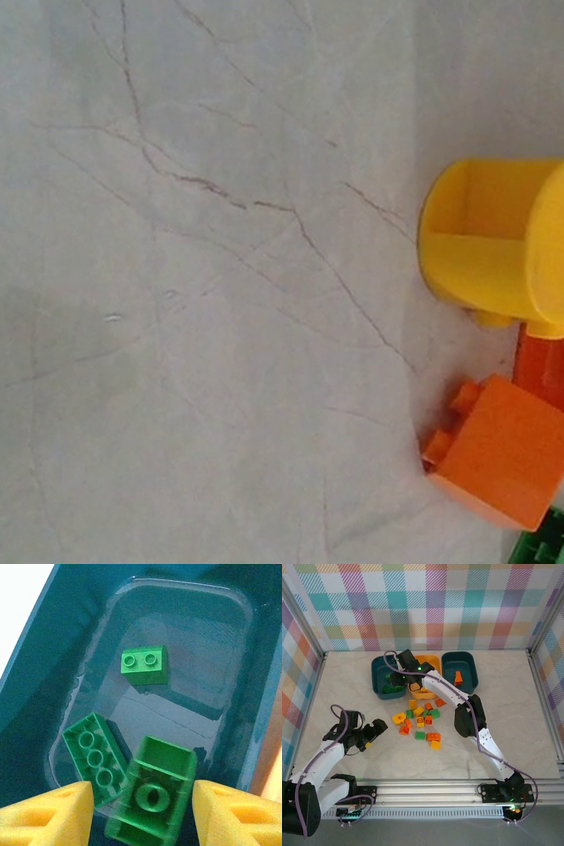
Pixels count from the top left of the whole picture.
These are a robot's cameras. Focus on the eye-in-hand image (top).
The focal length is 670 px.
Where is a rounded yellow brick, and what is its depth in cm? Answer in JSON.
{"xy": [540, 238], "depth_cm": 14.4}
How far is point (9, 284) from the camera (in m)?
0.112
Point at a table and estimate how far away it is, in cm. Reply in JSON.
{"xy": [75, 298], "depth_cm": 11.9}
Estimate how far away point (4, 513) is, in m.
0.120
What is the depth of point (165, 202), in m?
0.125
